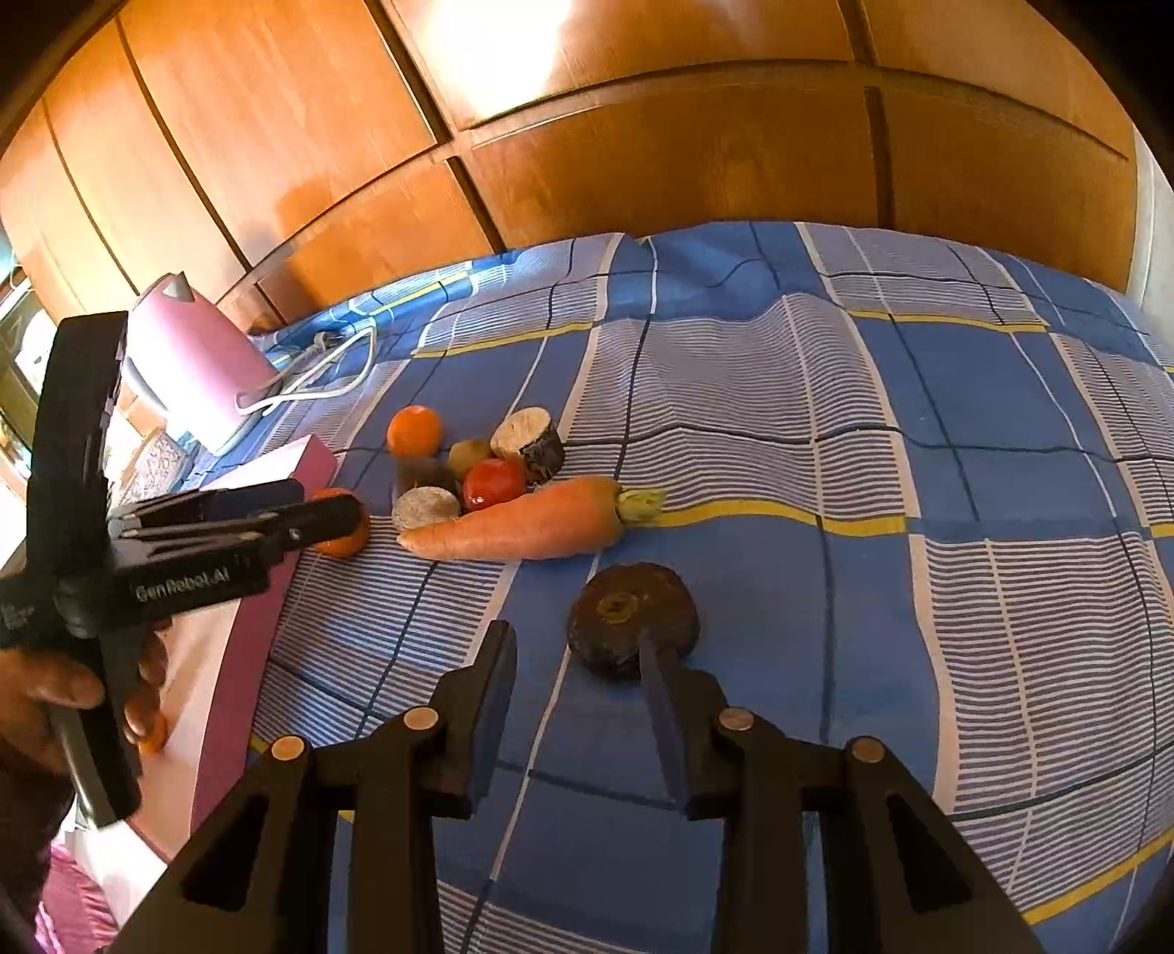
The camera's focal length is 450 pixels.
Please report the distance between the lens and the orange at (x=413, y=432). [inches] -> About 9.7 in from the camera.
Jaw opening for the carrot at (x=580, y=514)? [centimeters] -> Around 2.6 cm, I'd say.
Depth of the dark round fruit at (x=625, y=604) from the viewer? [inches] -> Estimated at 5.7 in.
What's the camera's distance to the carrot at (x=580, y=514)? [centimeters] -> Estimated at 17.0 cm.
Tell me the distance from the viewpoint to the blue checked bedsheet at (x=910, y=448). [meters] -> 0.159 m or so.
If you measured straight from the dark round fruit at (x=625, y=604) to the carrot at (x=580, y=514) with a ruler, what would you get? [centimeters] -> 4.1 cm or so.
